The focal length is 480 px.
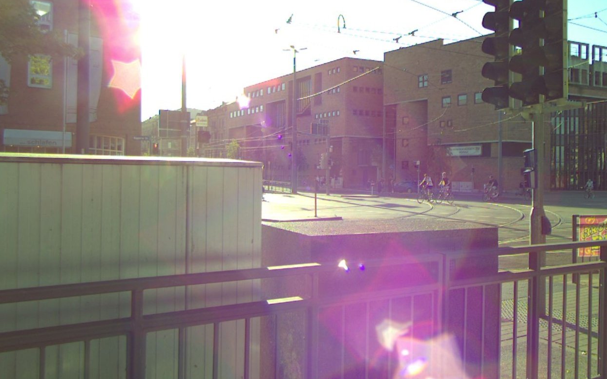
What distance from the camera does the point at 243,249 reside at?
9.91 meters

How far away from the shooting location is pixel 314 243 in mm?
10923

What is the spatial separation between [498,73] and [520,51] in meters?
0.35

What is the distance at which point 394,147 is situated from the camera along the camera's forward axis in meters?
75.8

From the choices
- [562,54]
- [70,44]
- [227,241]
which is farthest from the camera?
[70,44]

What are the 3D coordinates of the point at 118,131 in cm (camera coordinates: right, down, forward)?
(-1088, -324, 2805)

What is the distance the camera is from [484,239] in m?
11.9

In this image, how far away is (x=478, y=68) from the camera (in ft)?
17.9

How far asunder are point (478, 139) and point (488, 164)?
464cm

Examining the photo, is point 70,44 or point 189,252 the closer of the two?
point 189,252

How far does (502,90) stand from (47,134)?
82.8ft

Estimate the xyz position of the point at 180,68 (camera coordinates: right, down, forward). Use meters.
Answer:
(-8.25, -7.85, 32.03)

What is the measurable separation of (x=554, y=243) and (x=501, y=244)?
57.5 inches

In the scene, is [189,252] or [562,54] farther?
[189,252]

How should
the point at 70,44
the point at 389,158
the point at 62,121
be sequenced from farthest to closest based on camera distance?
the point at 389,158
the point at 62,121
the point at 70,44

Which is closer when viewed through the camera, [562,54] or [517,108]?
[562,54]

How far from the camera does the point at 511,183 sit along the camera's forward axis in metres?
62.5

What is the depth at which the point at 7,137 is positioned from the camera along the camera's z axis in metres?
24.0

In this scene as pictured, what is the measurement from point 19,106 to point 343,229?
19860mm

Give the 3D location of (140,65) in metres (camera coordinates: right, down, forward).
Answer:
(-9.36, -6.84, 27.25)

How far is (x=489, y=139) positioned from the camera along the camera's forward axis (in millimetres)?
63509

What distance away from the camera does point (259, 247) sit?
10271 mm

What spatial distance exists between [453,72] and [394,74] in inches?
421
